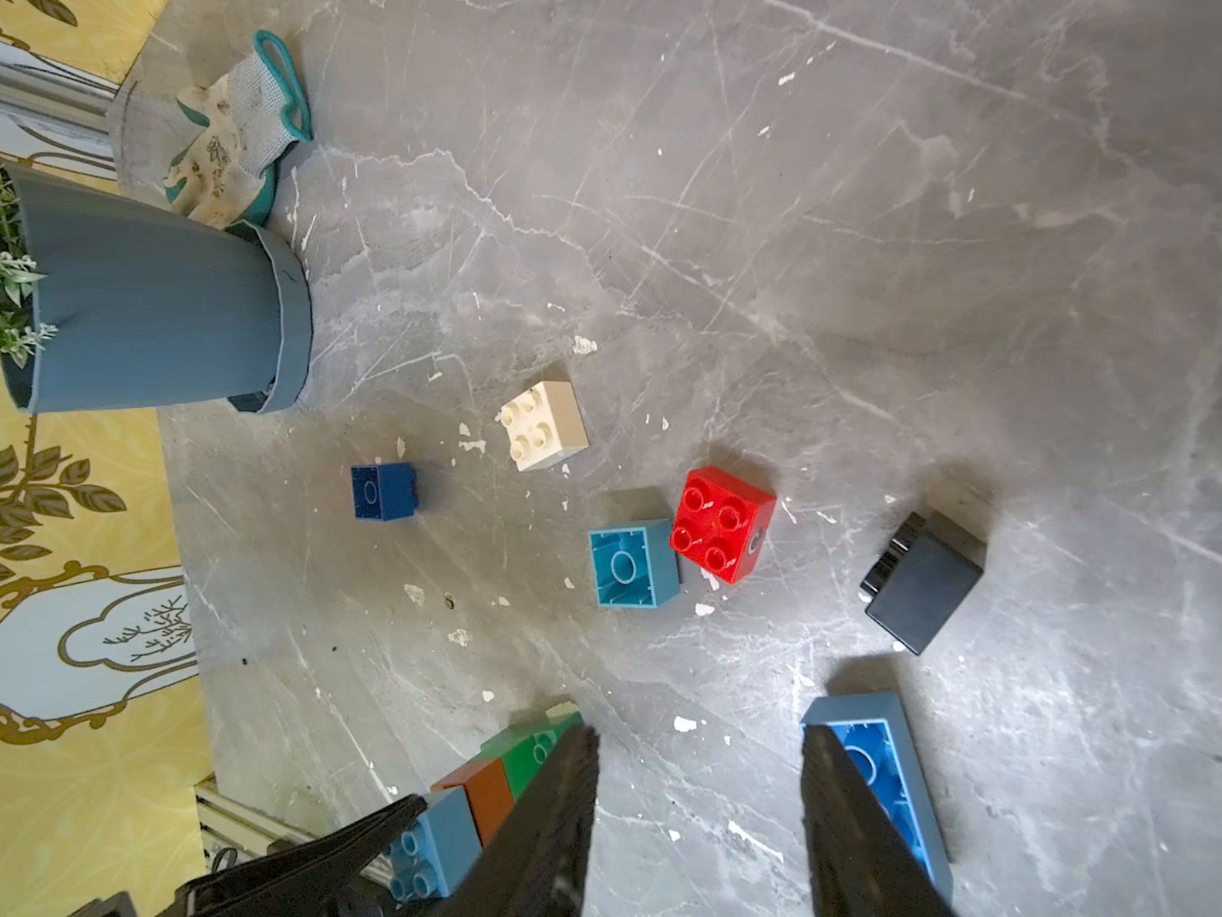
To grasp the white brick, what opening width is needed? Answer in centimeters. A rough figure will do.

roughly 4 cm

